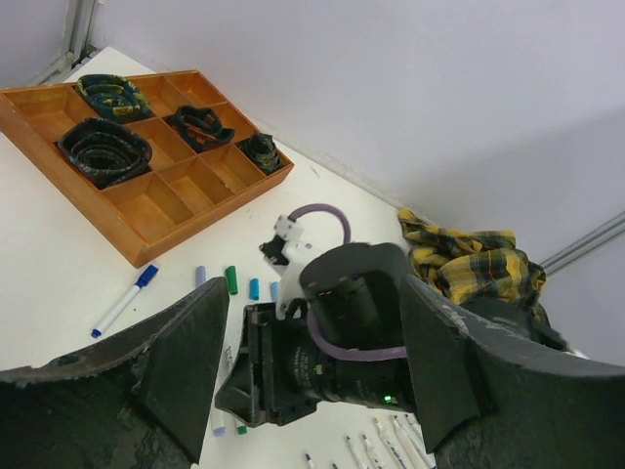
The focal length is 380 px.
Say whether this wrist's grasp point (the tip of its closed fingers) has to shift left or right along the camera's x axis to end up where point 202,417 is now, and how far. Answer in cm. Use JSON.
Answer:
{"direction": "left", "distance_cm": 3.2}

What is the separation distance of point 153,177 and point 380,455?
471 mm

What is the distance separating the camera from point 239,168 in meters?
0.639

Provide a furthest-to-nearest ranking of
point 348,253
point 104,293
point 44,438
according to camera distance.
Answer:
point 104,293 → point 348,253 → point 44,438

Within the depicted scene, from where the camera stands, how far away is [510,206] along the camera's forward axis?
36.42 inches

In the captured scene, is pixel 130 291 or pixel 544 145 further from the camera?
pixel 544 145

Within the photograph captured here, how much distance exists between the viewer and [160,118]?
1.846 feet

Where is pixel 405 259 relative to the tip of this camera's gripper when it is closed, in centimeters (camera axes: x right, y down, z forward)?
(5.8, -0.3, 9.4)

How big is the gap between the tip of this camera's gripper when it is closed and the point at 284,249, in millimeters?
181

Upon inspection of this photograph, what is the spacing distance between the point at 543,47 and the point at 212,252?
26.09 inches

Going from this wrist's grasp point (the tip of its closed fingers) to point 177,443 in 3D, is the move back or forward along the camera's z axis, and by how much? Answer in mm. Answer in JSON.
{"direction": "back", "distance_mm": 57}

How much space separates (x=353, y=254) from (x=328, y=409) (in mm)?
325

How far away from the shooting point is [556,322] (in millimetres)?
975

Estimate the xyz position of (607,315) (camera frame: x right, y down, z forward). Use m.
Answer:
(0.676, 0.190, 0.879)

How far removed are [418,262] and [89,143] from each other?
23.33 inches

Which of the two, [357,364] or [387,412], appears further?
[387,412]

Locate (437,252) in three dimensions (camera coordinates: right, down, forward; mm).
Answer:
(246, 39, 784)

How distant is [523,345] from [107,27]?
815 millimetres

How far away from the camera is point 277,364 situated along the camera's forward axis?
0.307 meters

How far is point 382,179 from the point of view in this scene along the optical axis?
0.880m

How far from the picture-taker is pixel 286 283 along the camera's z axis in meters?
0.318

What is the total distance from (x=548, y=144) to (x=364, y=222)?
42.3cm

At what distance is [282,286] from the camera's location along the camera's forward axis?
0.321 m

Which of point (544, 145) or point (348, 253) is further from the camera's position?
point (544, 145)

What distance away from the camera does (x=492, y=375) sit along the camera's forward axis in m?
0.069

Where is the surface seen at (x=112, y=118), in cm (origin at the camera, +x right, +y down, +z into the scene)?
(-27.6, -15.4, 50.7)

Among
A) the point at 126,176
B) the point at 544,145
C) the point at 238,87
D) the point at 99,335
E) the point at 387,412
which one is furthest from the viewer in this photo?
the point at 544,145
